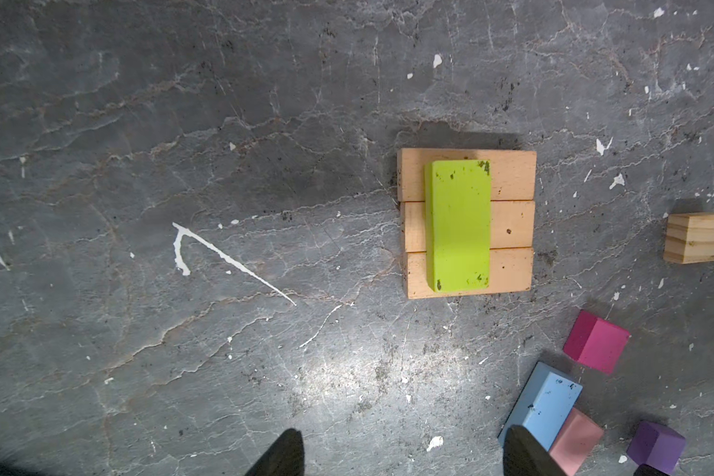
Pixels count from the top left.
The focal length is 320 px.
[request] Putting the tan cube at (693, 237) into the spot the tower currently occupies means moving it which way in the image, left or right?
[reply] left
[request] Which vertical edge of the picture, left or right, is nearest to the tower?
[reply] right
